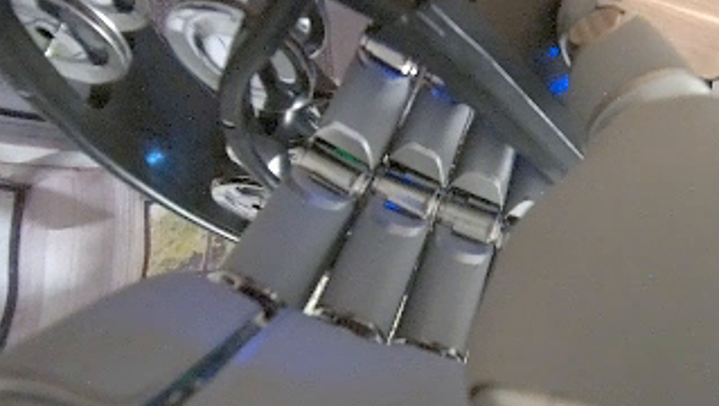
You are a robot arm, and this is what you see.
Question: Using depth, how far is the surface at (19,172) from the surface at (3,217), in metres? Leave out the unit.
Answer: 0.043

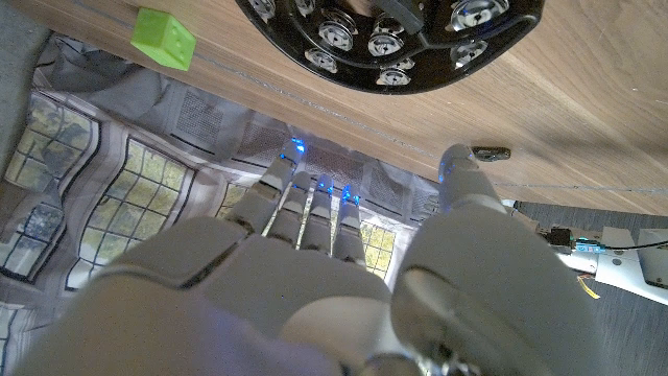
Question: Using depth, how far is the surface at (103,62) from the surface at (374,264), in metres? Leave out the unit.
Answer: 0.976

